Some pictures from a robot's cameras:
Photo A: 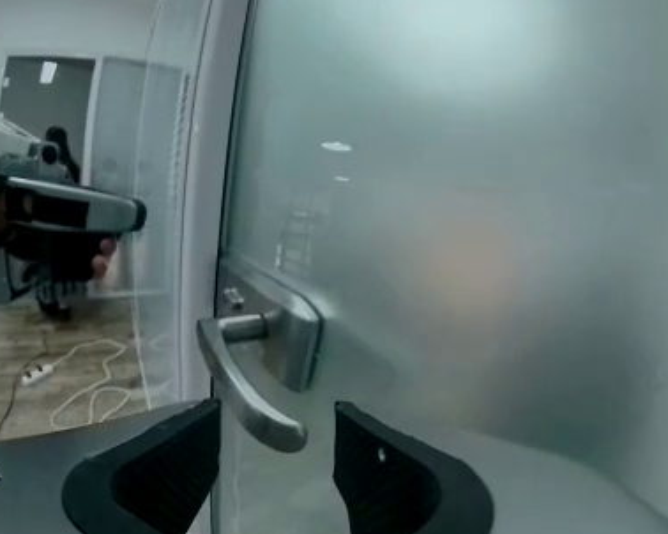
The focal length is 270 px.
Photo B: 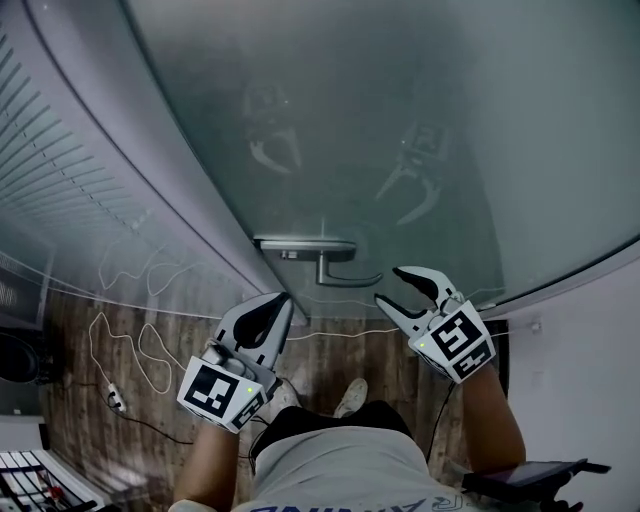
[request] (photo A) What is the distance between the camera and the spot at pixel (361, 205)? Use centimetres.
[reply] ~16.0 centimeters
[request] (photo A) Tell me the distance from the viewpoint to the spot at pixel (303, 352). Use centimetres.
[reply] ~18.6 centimeters
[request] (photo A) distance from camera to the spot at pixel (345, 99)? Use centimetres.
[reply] ~16.2 centimeters
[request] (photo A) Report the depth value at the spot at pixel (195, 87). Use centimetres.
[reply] ~22.7 centimeters
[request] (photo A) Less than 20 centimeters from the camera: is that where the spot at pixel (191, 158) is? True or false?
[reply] False
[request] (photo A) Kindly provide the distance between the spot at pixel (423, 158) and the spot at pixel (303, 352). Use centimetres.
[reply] ~14.4 centimeters
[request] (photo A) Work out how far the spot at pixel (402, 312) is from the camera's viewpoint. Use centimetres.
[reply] ~14.4 centimeters
